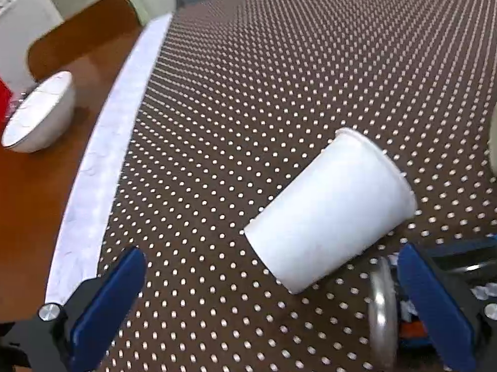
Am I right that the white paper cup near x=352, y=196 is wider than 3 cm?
yep
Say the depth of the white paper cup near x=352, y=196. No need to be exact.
16 cm
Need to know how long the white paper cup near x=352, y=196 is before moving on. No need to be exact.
9 cm
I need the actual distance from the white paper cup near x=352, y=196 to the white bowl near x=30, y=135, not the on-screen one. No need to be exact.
46 cm
